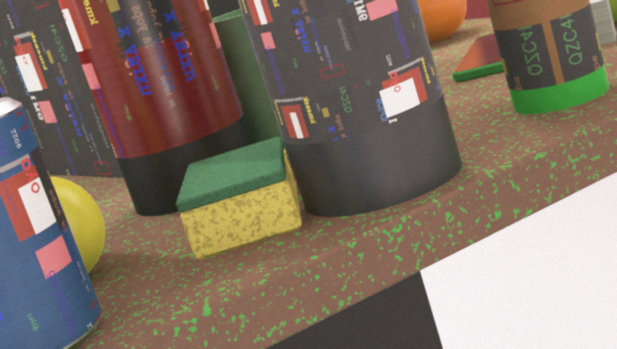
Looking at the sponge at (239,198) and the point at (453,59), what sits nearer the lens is the sponge at (239,198).
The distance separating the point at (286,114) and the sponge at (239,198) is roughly 2 inches.
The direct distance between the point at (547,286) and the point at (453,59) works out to 47 inches.
